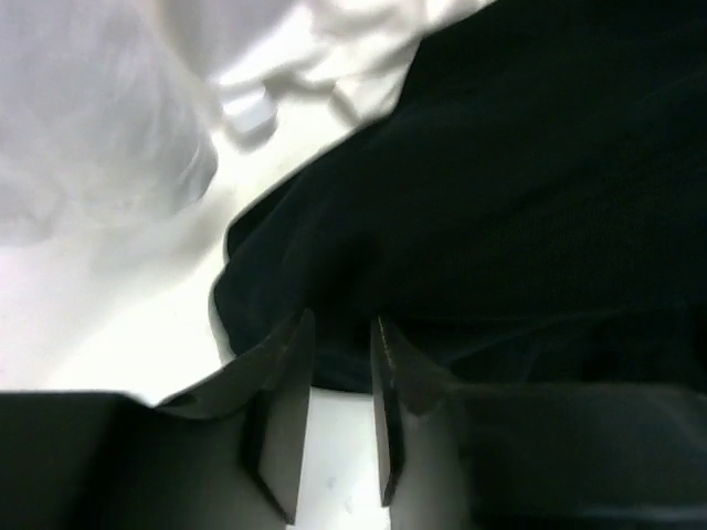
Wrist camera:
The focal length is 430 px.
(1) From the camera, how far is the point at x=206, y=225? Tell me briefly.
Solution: About 0.278 m from the camera.
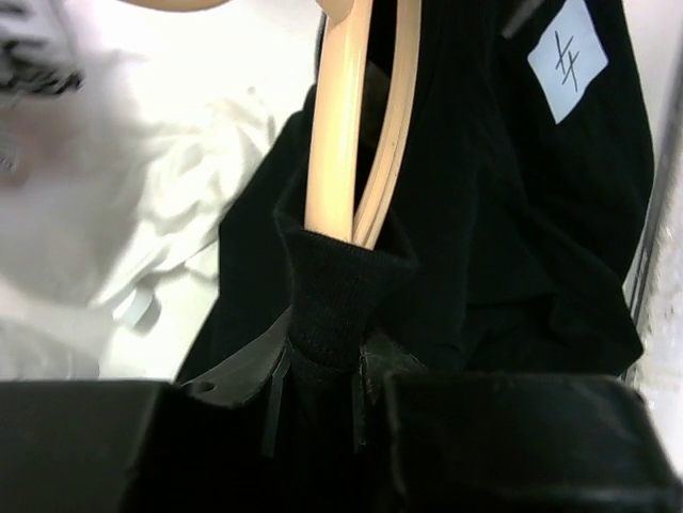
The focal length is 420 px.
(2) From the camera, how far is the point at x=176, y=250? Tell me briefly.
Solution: About 0.331 m from the camera.
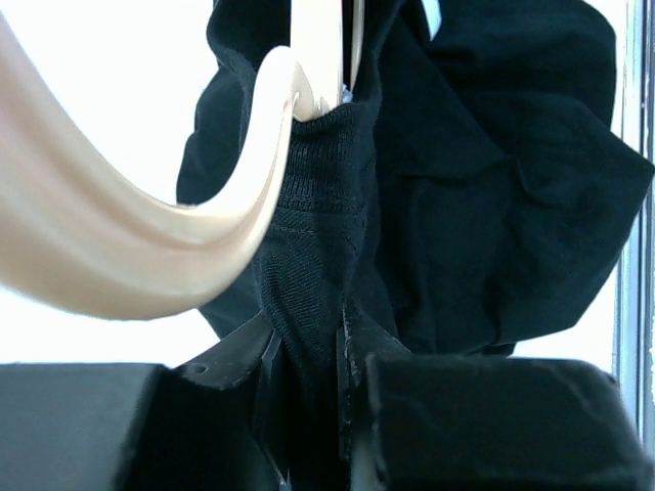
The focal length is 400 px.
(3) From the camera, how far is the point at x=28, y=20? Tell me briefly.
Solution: About 0.351 m from the camera.
